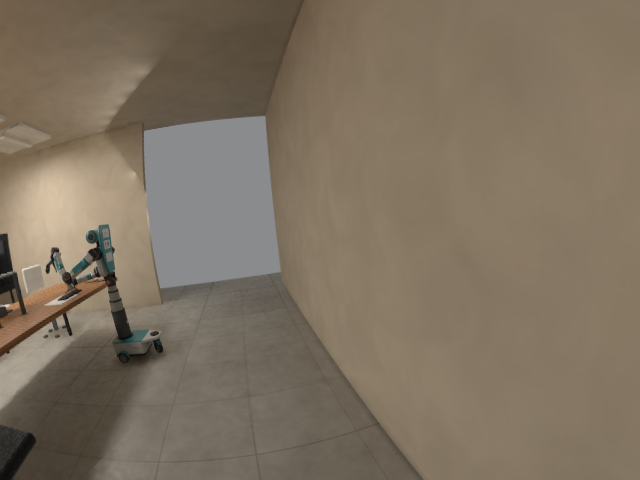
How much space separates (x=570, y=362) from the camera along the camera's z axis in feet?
1.261

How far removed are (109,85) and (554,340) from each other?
13.228ft

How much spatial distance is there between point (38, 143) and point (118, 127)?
1624 mm

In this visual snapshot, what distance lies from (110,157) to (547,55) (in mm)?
5180

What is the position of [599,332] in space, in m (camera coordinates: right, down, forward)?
(0.537, 0.178, 0.324)

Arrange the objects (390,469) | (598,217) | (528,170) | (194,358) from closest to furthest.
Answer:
(598,217), (528,170), (390,469), (194,358)

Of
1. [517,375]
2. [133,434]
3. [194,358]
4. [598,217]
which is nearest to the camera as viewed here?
[598,217]

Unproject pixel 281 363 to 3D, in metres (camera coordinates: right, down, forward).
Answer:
(-0.335, 1.075, 2.263)

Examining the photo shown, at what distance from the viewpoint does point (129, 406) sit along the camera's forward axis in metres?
1.533

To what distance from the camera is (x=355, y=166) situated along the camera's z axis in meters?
1.362

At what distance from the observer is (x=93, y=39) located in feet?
4.624

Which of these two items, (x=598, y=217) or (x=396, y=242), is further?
(x=396, y=242)

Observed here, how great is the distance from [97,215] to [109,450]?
3892 millimetres

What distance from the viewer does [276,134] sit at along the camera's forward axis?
364.9 centimetres

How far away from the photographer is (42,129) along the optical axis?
8.137 ft

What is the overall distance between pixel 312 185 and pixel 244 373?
1659 mm

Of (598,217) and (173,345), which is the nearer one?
(598,217)

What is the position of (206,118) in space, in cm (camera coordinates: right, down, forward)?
(-196.3, -210.2, 426.7)

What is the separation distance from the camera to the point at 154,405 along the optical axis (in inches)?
62.96

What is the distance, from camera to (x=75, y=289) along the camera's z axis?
2307 millimetres

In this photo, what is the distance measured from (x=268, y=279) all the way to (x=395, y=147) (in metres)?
4.632

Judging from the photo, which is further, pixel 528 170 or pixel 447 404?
pixel 447 404

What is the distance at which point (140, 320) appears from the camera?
3.362 m
